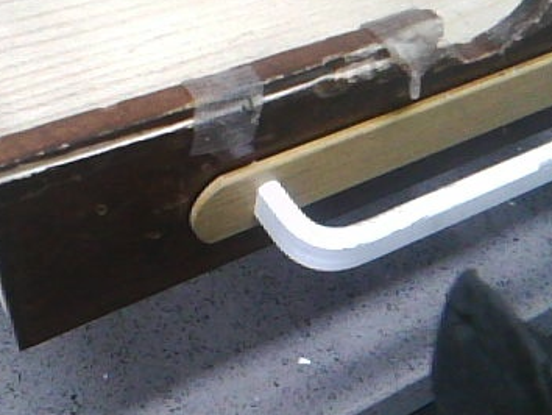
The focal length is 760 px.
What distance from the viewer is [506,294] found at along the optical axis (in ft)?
1.285

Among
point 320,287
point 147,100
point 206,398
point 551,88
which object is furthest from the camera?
point 320,287

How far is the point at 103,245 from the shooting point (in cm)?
20.8

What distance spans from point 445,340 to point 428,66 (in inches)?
5.19

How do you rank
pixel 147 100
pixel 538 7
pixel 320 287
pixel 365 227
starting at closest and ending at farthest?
pixel 147 100 → pixel 365 227 → pixel 538 7 → pixel 320 287

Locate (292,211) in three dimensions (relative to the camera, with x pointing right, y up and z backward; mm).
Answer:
(5, -1, -218)

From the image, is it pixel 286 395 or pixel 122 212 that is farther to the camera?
pixel 286 395

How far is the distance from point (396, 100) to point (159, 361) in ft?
0.592

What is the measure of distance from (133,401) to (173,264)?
0.126 m

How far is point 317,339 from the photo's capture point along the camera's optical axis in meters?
0.364

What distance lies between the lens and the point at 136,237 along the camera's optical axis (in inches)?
8.39

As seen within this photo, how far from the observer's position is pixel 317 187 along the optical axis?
0.236 metres

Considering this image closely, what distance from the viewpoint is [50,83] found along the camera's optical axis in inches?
11.42

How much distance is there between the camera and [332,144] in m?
0.223

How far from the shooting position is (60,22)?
0.311 meters

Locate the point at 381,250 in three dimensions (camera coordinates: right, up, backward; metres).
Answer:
(0.030, -0.012, -0.220)

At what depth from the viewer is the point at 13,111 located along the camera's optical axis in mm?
279

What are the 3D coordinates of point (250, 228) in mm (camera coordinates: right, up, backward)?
(-8, -7, -238)

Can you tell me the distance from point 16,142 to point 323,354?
0.218m

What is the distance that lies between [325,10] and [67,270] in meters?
0.180

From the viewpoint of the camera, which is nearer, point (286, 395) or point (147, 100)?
point (147, 100)

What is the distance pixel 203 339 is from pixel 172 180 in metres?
0.170
